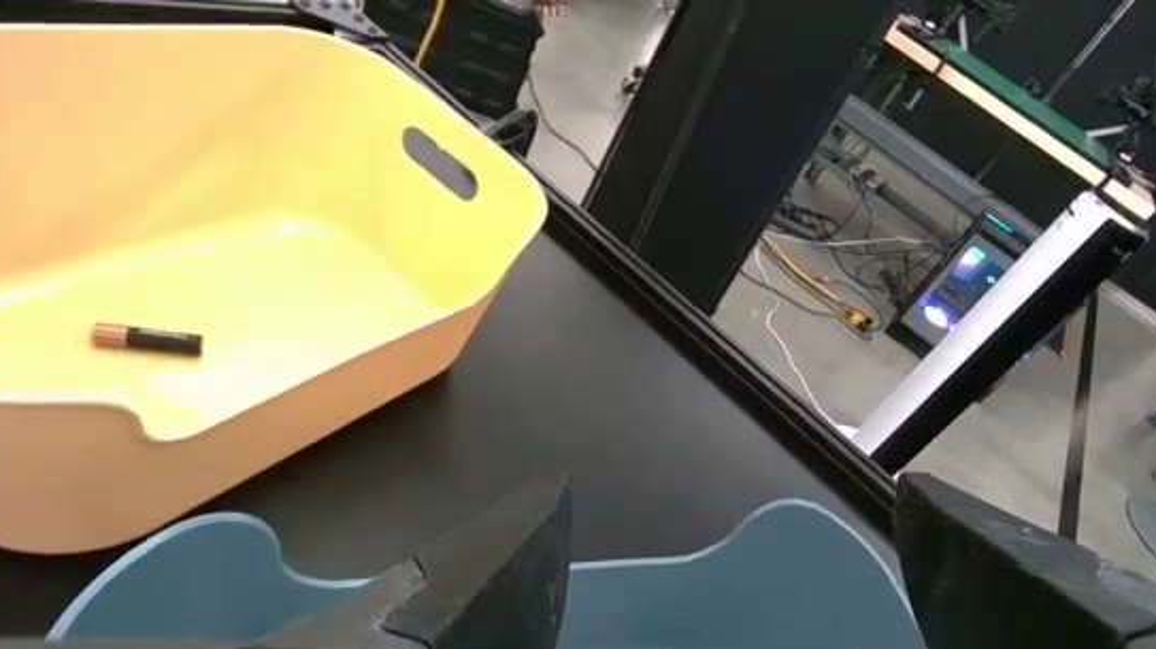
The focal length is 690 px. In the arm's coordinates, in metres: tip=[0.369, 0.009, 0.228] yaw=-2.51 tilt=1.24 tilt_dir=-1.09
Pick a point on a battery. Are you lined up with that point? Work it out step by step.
Battery: pixel (150, 339)
Where the gripper would land if lowered straight down: below the image
Offset right in the image ≈ -0.196 m
Offset up in the image ≈ 0.203 m
Image right, in the arm's axes = (cos(yaw), sin(yaw)) = (cos(-2.51), sin(-2.51)) = (-0.807, -0.590)
Image up, in the arm's axes = (-sin(yaw), cos(yaw)) = (0.590, -0.807)
Move = offset right · image right + offset up · image up = -0.196 · (-0.807, -0.590) + 0.203 · (0.590, -0.807) = (0.278, -0.048) m
Goal = tip + move = (0.369, 0.009) + (0.278, -0.048) = (0.647, -0.039) m
Length of the move = √(0.278² + (-0.048)²) = 0.282 m
Lined up (within 0.02 m)? 0.282 ≥ 0.02, so no
